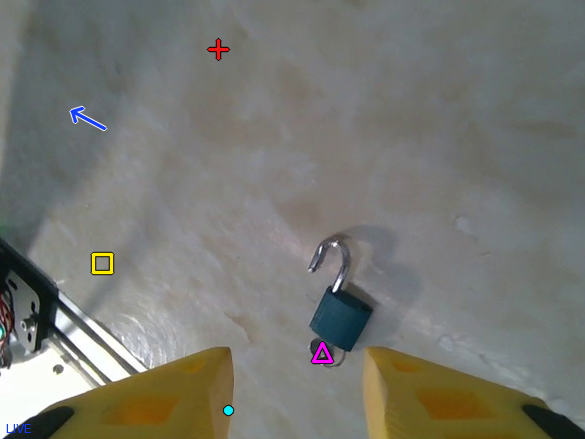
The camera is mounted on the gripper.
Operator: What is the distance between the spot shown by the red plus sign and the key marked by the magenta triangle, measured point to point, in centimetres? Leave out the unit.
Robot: 17.4
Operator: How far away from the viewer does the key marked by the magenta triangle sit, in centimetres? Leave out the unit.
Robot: 20.6
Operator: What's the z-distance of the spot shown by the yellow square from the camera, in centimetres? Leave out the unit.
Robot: 29.4
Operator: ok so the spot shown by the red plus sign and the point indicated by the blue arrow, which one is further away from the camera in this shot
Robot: point indicated by the blue arrow
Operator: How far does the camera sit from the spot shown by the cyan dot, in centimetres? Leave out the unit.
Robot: 9.0
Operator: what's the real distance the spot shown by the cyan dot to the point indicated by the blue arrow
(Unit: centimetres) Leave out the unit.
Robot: 27.6
